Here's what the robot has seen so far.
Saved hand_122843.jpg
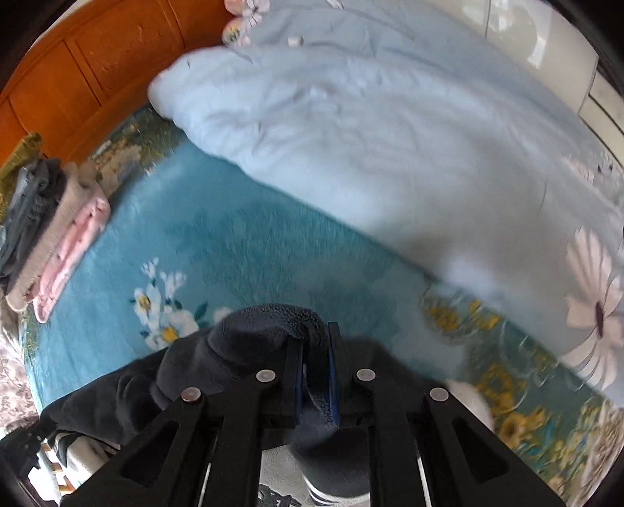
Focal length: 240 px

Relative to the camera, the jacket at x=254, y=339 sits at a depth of 4.1 inches.
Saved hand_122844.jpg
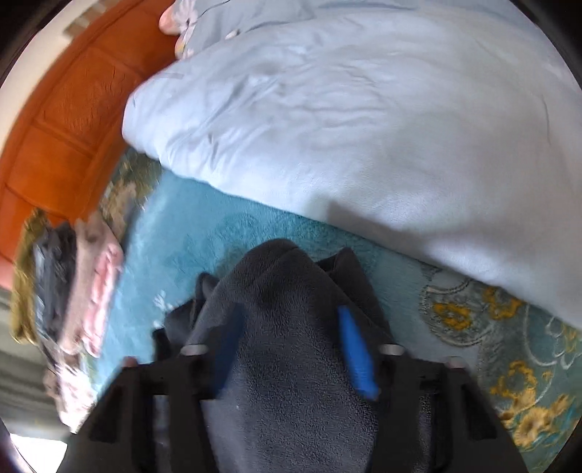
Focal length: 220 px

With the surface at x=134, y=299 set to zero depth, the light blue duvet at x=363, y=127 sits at -6.3 inches.
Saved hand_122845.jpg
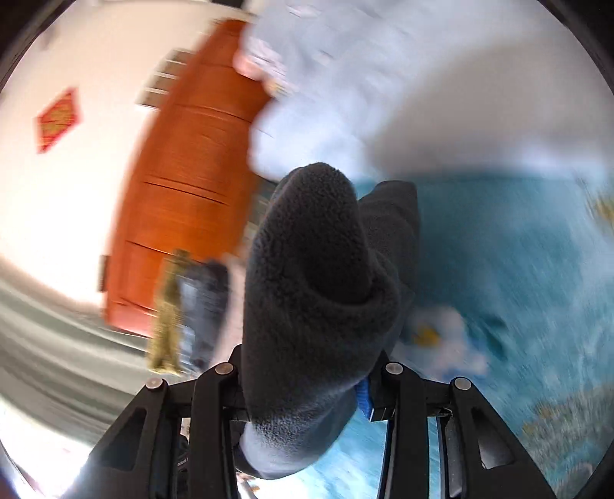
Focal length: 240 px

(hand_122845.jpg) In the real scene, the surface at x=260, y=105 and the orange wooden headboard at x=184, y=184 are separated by 18.7 inches, point to point.
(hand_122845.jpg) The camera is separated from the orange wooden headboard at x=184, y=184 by 32.6 inches.
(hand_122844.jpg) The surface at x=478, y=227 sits 4.2 inches from the camera.
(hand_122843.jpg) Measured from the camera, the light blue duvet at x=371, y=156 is 9.4 inches away.
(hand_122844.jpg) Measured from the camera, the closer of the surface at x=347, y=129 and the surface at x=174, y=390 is the surface at x=174, y=390.
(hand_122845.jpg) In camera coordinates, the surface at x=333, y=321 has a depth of 2.6 inches.
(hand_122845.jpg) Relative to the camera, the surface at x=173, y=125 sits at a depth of 29.8 inches.
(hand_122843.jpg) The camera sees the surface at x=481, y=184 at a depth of 8.1 inches.
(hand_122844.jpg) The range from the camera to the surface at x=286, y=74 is 8.7 inches.
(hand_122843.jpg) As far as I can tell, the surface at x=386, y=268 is 8.8 inches from the camera.
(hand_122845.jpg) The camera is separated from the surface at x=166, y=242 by 33.2 inches.
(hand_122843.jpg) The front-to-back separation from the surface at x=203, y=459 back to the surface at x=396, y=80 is 9.3 inches.
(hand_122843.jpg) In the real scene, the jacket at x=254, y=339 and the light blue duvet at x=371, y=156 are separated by 8.9 inches, point to point.
